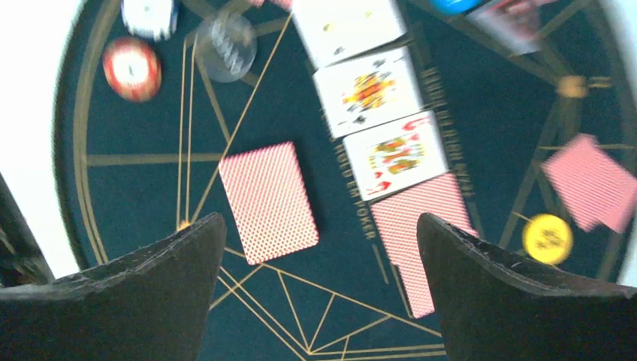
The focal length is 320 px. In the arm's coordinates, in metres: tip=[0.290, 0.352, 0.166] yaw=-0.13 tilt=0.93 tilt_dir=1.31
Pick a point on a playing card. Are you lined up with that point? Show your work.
Playing card: pixel (368, 86)
Where the gripper would land, going straight down: (293, 206)
Error right in the image ≈ 0.072 m
Error up in the image ≈ 0.113 m
Image right, in the arm's axes = (cos(yaw), sin(yaw)) = (cos(-0.13), sin(-0.13)) = (0.992, -0.130)
Image up, in the arm's axes = (-sin(yaw), cos(yaw)) = (0.130, 0.992)
Move = error right × image right + error up × image up = 0.072 × (0.992, -0.130) + 0.113 × (0.130, 0.992) = (0.086, 0.103) m
Goal = tip + move = (0.290, 0.352) + (0.086, 0.103) = (0.376, 0.455) m
Distance to move = √(0.086² + 0.103²) = 0.134 m
Lined up (within 0.02 m)? 0.134 ≥ 0.02, so no
